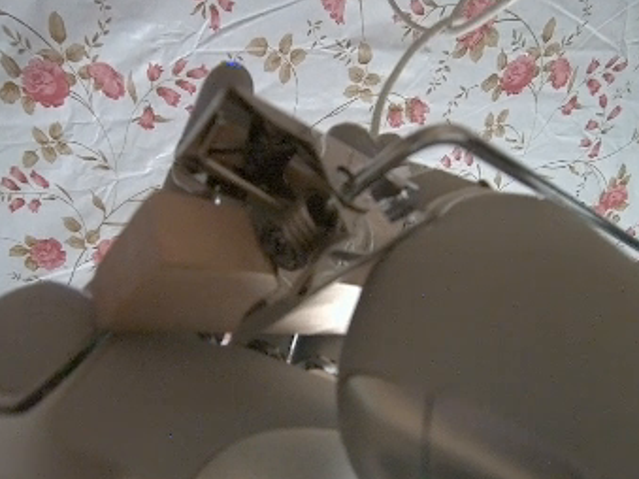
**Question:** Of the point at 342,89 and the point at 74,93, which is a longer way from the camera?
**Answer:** The point at 342,89

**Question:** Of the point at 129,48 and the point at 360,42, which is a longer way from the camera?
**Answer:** The point at 360,42

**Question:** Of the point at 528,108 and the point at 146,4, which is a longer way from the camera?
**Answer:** The point at 528,108

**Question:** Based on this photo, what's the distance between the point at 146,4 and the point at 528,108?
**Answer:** 0.526m

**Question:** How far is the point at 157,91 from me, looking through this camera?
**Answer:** 0.477m

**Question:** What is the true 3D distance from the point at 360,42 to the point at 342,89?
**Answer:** 0.054m

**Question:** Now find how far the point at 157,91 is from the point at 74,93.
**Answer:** 0.091m

